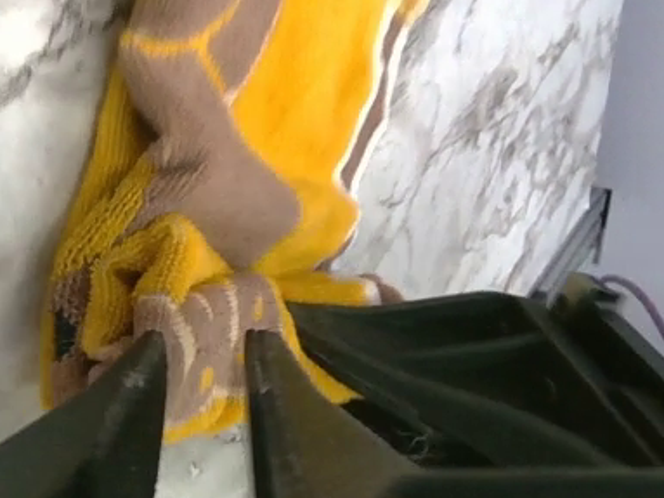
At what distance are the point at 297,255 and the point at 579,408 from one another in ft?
0.300

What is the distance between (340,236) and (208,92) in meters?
0.088

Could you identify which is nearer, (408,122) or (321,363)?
(321,363)

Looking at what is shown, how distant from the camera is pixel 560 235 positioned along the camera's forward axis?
2.314ft

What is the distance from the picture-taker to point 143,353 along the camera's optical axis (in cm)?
12.5

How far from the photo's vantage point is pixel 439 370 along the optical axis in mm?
224

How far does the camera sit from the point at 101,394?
0.102m

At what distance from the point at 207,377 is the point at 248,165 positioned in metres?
0.058

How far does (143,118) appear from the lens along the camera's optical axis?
0.602 ft

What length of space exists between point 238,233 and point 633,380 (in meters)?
0.115

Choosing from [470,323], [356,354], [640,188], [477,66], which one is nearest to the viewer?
[356,354]

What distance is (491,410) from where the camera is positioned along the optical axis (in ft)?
0.664

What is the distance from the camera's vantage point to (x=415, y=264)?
393mm

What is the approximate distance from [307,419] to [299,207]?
0.135 metres

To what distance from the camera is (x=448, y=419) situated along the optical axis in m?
0.206

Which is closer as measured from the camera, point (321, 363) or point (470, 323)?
point (321, 363)

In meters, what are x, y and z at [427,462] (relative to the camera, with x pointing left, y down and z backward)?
(-0.026, 0.059, -0.212)

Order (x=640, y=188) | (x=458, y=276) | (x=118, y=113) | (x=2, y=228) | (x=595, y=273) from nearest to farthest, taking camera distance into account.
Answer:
(x=2, y=228) → (x=118, y=113) → (x=458, y=276) → (x=640, y=188) → (x=595, y=273)

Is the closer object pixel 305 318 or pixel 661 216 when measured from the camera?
pixel 305 318

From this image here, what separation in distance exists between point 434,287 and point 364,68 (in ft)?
0.653

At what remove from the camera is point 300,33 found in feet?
0.730

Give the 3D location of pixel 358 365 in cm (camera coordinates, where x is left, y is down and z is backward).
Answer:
(-0.7, 3.3, -21.5)

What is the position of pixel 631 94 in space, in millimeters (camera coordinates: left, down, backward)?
(-291, -151, -776)
